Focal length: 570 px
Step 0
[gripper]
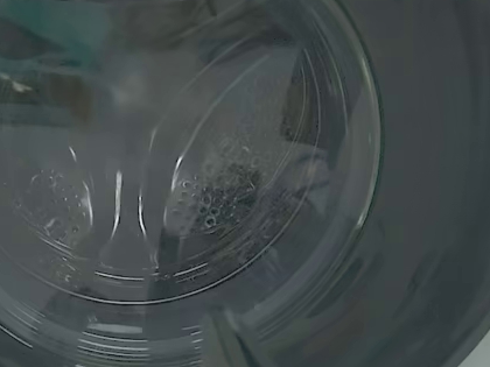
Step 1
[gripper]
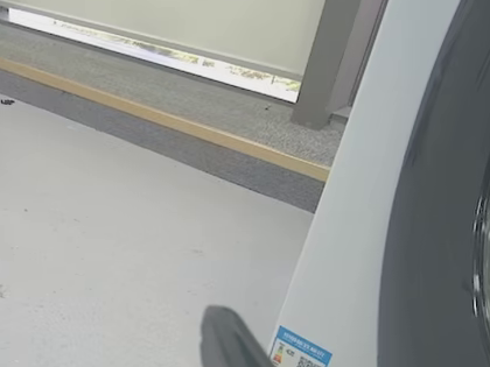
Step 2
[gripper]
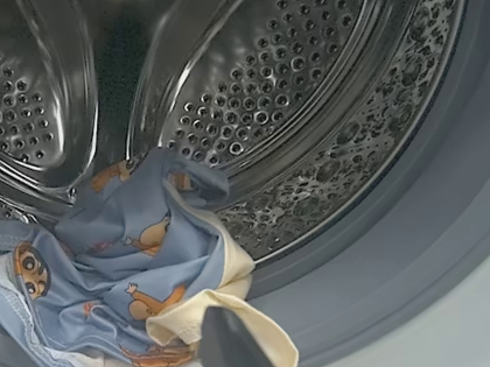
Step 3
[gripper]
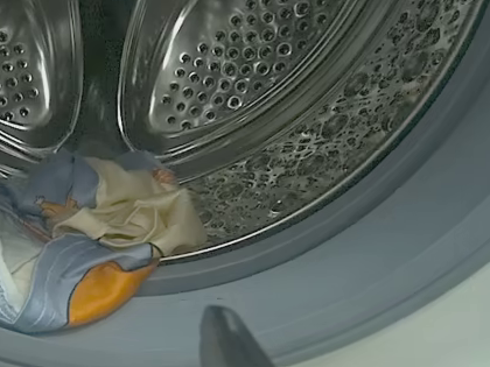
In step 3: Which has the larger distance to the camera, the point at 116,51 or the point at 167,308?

the point at 116,51

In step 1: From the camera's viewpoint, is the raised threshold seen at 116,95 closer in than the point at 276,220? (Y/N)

N

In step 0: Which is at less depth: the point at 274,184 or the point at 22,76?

the point at 22,76

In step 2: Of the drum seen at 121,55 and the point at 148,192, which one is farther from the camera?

the drum seen at 121,55

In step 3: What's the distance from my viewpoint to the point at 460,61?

approximately 11.0 inches

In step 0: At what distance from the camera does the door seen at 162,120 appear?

approximately 15.8 inches

